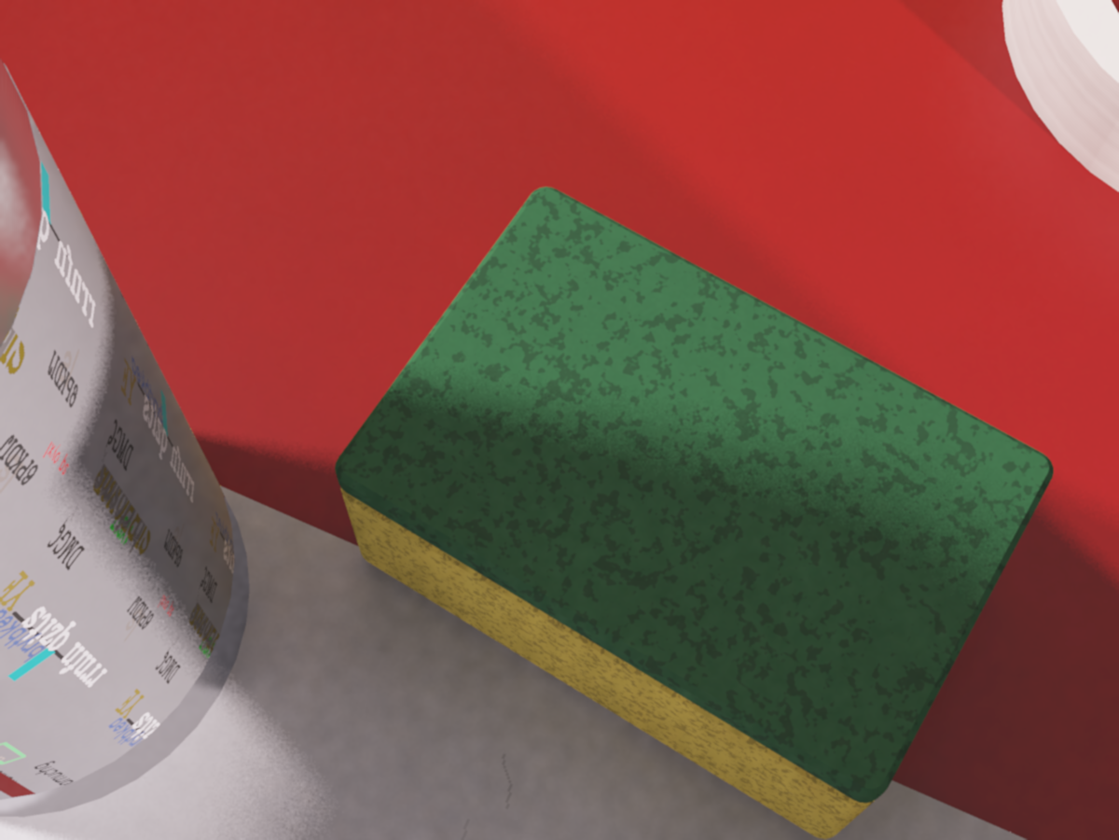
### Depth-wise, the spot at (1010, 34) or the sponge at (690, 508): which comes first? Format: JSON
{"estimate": "sponge at (690, 508)"}

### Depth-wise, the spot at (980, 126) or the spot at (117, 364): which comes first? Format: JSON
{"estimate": "spot at (117, 364)"}

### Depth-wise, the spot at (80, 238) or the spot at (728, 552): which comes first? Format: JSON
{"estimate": "spot at (80, 238)"}

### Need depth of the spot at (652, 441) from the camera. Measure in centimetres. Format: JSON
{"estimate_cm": 23.1}

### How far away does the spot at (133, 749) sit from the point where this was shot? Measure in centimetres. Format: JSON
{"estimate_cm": 23.8}

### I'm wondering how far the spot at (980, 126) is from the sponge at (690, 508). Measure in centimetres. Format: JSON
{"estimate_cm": 11.9}

